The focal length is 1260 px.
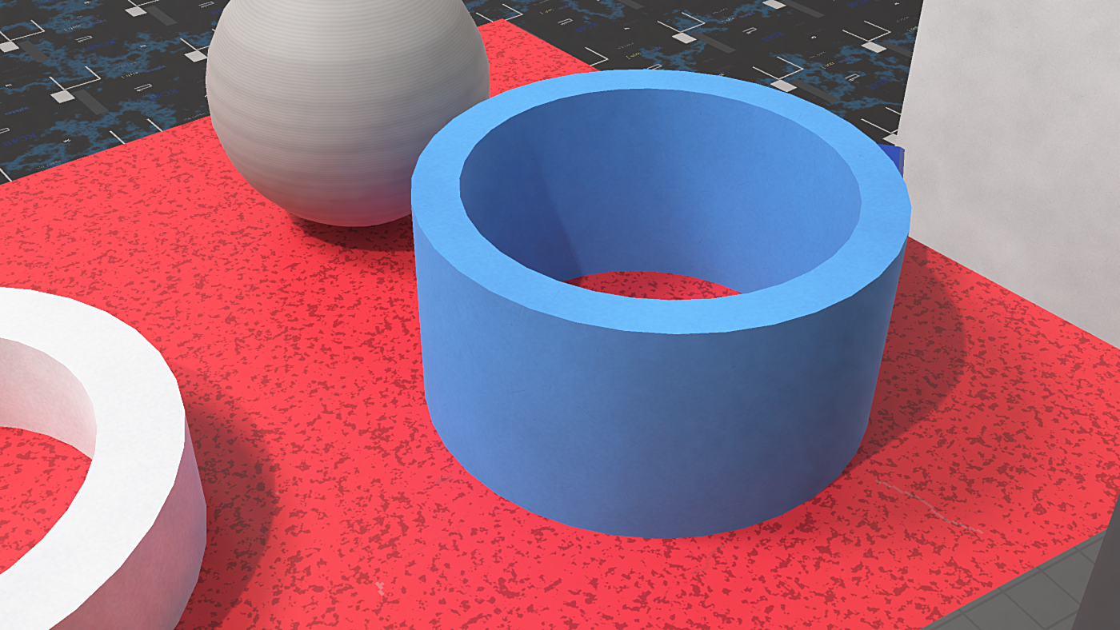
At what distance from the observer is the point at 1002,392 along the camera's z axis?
0.265 m

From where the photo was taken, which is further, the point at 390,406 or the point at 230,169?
the point at 230,169

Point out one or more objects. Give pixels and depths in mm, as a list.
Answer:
- ball (340,98): 268 mm

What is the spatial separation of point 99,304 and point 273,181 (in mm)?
49

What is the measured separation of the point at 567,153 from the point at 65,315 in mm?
108

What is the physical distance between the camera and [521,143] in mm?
265

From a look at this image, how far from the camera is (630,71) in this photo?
276 mm

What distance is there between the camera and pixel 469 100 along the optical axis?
0.285 meters

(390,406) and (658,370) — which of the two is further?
(390,406)

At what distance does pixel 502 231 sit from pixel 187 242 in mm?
85

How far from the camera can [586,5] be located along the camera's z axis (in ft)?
7.711

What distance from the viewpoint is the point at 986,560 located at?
0.228 meters

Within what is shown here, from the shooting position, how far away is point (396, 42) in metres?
0.270

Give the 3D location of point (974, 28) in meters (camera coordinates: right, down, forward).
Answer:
(0.190, -0.132, 0.578)

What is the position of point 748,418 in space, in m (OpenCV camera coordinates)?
(0.032, 0.018, 0.216)

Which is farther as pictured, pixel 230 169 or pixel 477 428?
pixel 230 169

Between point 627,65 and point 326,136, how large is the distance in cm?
193.0

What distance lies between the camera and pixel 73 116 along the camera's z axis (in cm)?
198.9
